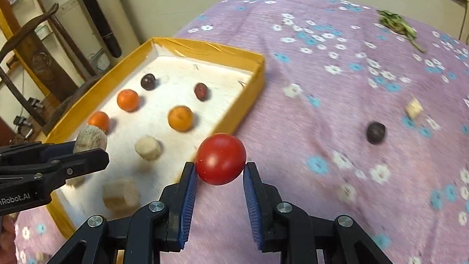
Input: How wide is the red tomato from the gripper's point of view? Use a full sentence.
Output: The width of the red tomato is 2.8cm.
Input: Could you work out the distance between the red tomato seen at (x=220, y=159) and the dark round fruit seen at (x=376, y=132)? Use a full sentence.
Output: The dark round fruit seen at (x=376, y=132) lies at a distance from the red tomato seen at (x=220, y=159) of about 17.7cm.
